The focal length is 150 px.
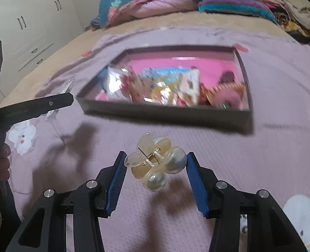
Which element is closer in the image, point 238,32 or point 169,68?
point 169,68

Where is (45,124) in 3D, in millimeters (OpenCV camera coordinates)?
(-267, -1, 296)

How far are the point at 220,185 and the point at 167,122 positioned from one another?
15.2 cm

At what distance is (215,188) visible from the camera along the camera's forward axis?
7.3 cm

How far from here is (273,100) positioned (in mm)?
197

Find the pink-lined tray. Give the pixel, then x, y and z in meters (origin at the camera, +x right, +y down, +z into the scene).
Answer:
(165, 114), at (0.015, -0.016, 0.210)

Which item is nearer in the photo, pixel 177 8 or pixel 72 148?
pixel 72 148

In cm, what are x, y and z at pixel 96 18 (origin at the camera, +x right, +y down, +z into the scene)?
(-64.2, -116.5, 123.9)

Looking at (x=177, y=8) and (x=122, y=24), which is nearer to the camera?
(x=177, y=8)

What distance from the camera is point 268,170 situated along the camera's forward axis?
0.14 metres

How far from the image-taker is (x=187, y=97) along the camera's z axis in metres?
0.23

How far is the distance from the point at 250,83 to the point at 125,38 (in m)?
0.55

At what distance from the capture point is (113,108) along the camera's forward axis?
24.2 cm

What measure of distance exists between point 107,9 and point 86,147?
137.9 centimetres

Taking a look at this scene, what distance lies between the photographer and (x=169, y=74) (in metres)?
0.29

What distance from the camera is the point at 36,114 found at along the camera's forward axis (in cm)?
12.9

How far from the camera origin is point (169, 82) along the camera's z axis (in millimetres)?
265

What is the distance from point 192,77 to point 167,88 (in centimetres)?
4.8
